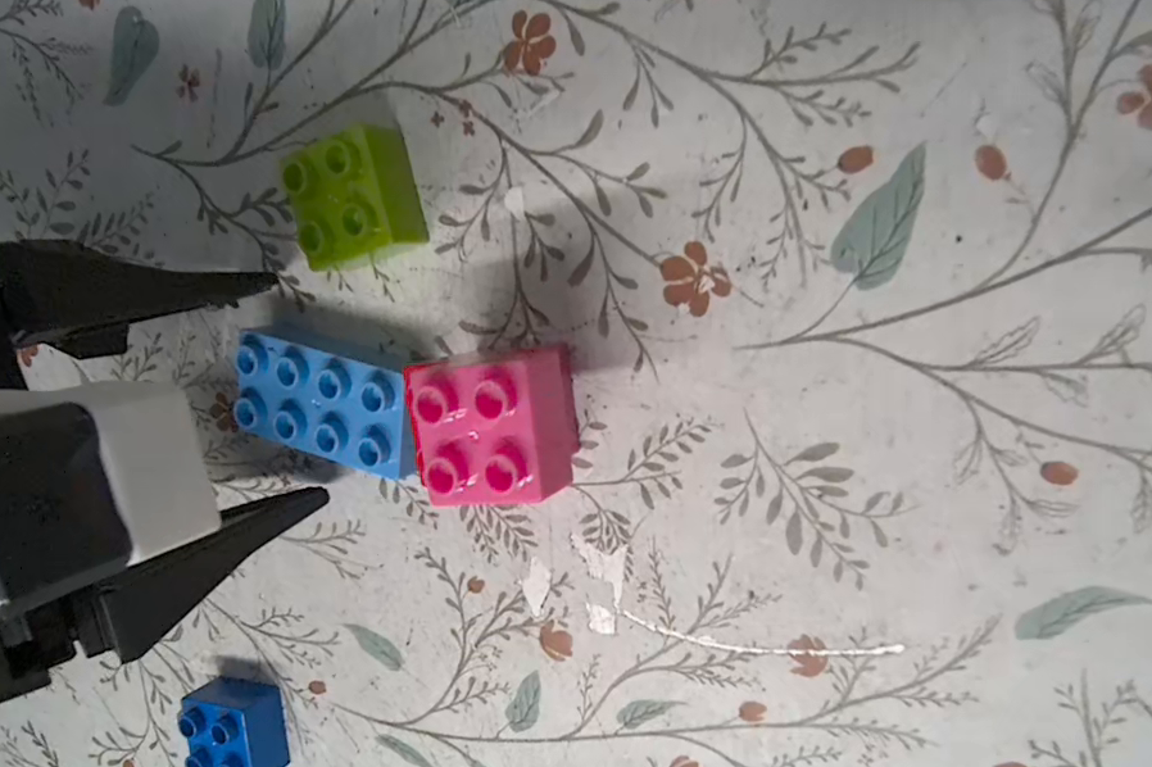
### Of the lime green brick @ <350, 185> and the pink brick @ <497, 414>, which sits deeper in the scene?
The lime green brick sits farther back.

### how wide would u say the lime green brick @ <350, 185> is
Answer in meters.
Just about 0.036 m.

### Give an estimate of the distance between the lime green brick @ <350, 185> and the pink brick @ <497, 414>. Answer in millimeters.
Close to 91 mm.

